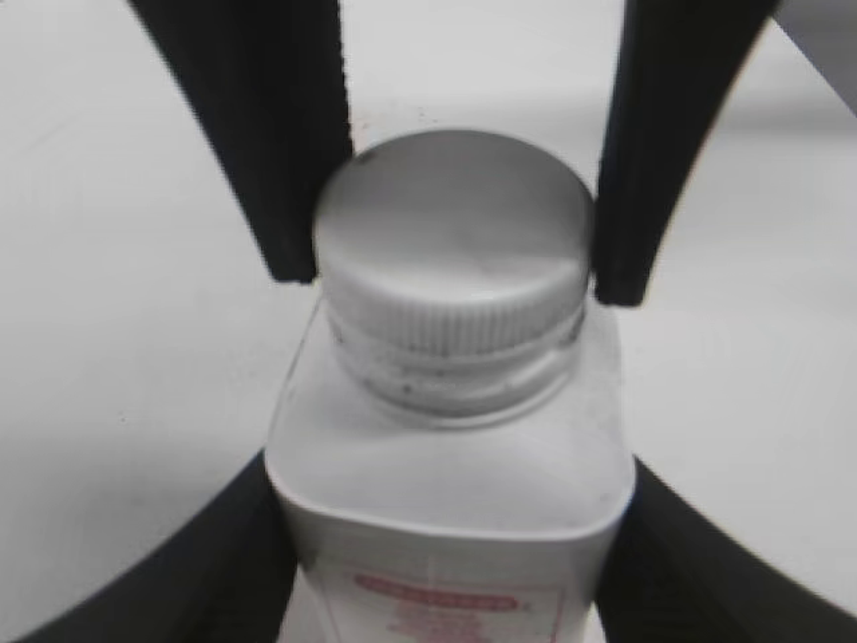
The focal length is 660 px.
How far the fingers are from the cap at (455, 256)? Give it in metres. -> 0.060 m
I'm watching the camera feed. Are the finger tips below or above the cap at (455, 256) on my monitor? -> below
